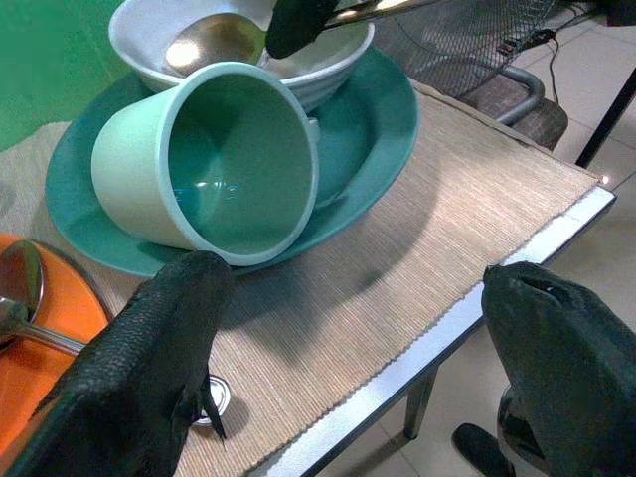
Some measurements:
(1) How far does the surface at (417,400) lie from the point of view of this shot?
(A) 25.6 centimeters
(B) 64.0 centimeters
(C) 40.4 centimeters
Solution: B
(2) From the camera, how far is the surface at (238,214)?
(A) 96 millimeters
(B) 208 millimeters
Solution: B
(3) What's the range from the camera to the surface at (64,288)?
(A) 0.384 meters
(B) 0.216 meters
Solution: B
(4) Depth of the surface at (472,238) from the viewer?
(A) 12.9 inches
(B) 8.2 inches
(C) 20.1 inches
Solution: B
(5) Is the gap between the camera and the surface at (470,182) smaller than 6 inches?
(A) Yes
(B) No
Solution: B
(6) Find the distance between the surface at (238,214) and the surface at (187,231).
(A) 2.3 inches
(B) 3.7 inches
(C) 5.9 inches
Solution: A
